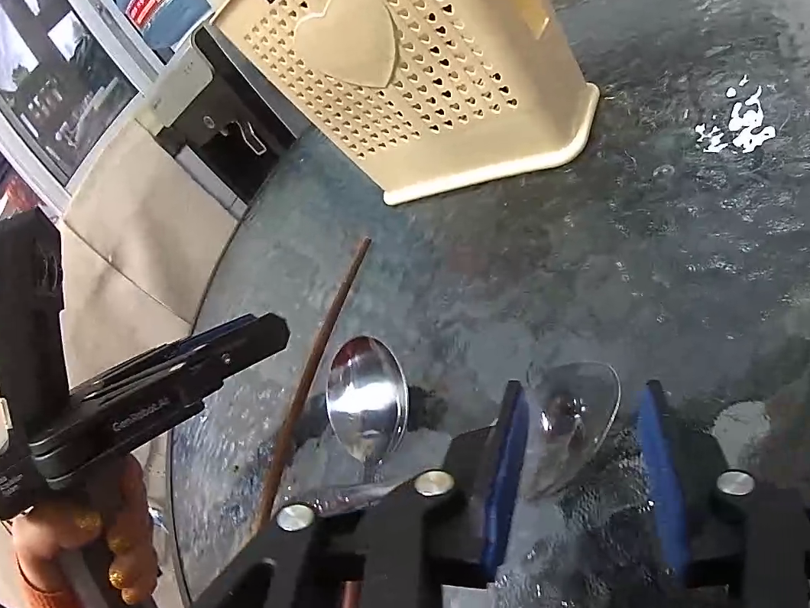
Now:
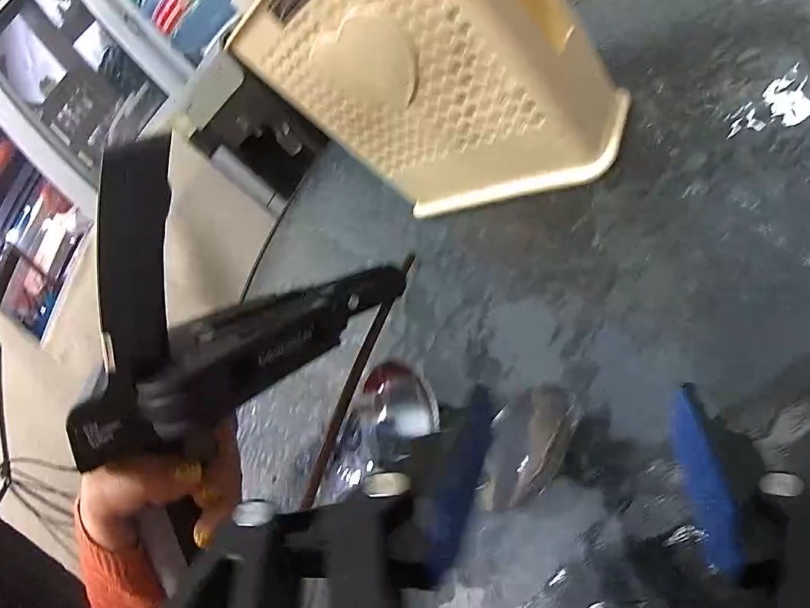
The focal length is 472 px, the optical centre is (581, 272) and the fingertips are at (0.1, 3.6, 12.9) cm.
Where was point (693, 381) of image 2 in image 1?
[658, 377]
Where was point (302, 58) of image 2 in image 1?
[287, 34]
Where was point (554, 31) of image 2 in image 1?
[532, 18]
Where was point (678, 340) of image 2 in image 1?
[638, 330]
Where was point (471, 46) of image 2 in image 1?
[451, 29]
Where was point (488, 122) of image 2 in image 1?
[463, 106]
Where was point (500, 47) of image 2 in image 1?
[480, 32]
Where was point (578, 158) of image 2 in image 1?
[548, 144]
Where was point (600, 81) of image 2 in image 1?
[572, 71]
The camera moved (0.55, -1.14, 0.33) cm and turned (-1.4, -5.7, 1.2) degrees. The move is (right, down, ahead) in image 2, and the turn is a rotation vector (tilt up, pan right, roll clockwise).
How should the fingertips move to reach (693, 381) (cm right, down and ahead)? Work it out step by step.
Match in image 1: (658, 377)
Lens distortion: small
With the camera's turn undone = (658, 377) rotated by (1.4, 5.7, -1.2) degrees = (709, 365)
Parallax in x = 709 − 693 = 16 px
Pixels from centre = 709 − 581 = 128 px
Depth = (focal length × move right − pixels from centre × move ahead) / parallax = (472 × 0.55 − 128 × 0.33) / 16 = (259.6 − 42.24) / 16 = 217.36 / 16 = 13.6 cm
Right of the camera ≈ 3.4 cm
Down from the camera ≈ 3.3 cm
From the fingertips = (right, down, depth) − fingertips = (3.4, 3.3, 13.6) − (0.1, 3.6, 12.9) = (3.3, -0.3, 0.7) cm
Between the fingers? maybe
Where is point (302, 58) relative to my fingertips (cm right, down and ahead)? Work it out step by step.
Match in image 1: (287, 34)
Lens distortion: too large to triangulate
Depth by eye ≈ 16.7 cm
Right of the camera ≈ -12.4 cm
Down from the camera ≈ -9.5 cm
From the fingertips = (right, down, depth) − fingertips = (-12.4, -9.5, 16.7) − (0.1, 3.6, 12.9) = (-12.5, -13.1, 3.8) cm
Between the fingers? no
